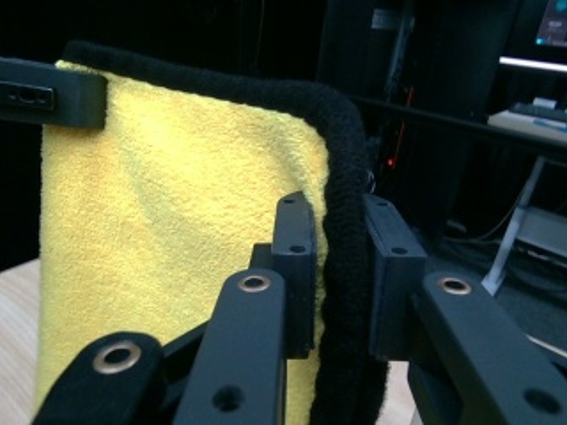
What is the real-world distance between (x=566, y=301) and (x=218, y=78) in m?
1.87

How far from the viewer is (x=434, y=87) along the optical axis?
1668mm

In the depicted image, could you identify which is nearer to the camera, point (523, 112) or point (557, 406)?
point (557, 406)

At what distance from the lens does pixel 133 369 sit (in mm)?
53

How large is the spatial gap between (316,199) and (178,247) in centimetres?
7.6

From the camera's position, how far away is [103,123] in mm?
170

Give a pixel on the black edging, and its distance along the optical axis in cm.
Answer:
[342, 177], 9.3 cm

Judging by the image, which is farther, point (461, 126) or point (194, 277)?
point (461, 126)

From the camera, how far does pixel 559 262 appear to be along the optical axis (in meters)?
1.76

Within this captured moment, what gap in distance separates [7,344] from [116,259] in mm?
334

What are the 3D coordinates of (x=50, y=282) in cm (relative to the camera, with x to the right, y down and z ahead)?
(-10.5, 3.2, 17.7)

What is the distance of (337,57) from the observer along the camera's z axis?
4.795ft

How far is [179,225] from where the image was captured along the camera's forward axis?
152 mm

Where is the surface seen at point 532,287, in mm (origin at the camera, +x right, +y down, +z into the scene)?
(1074, 325, 1604)

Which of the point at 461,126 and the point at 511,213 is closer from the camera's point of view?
the point at 461,126

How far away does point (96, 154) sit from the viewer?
0.17m

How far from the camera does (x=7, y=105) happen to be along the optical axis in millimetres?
158

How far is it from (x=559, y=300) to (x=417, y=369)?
1.88m
